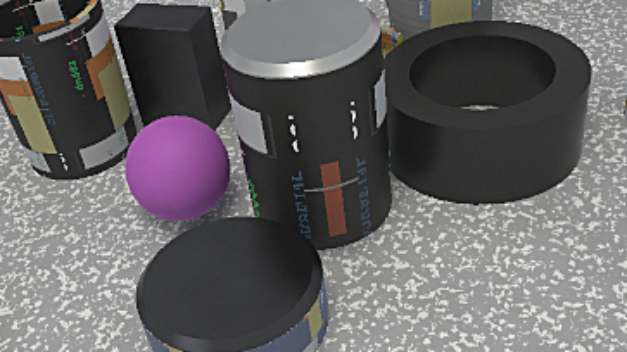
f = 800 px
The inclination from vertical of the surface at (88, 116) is 1°.
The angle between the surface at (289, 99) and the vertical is 0°.
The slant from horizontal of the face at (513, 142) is 90°.
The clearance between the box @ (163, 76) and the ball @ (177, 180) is 4cm.
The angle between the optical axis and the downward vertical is 53°.
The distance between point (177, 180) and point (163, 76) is 11cm.
